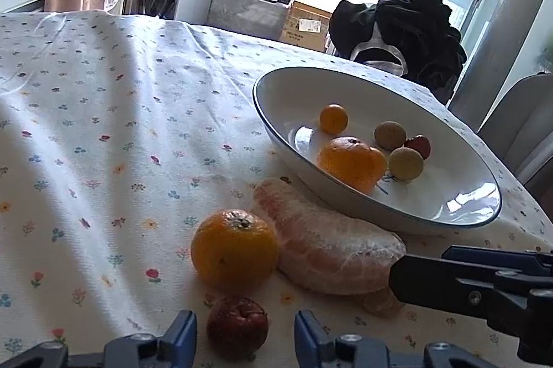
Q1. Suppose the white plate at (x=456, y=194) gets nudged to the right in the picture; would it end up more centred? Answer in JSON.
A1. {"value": "no"}

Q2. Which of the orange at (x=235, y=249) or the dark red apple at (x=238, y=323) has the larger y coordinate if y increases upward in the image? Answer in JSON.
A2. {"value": "the orange"}

